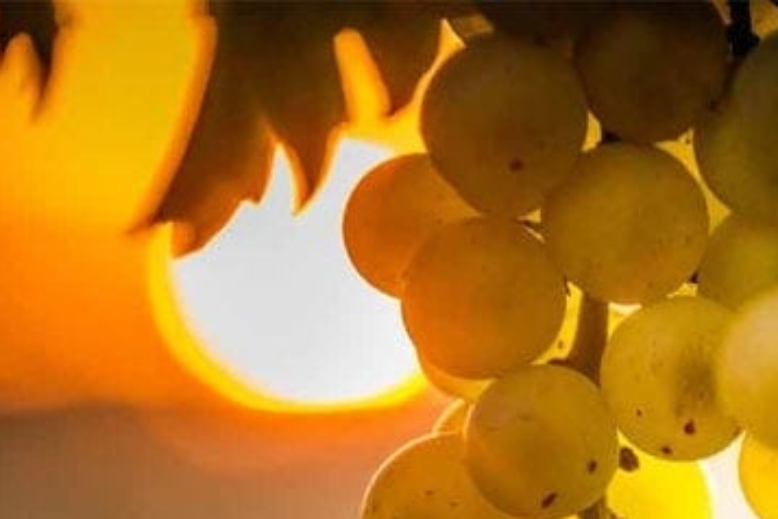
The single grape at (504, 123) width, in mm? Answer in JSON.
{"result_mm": 15}

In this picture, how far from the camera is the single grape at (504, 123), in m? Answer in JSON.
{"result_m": 0.219}

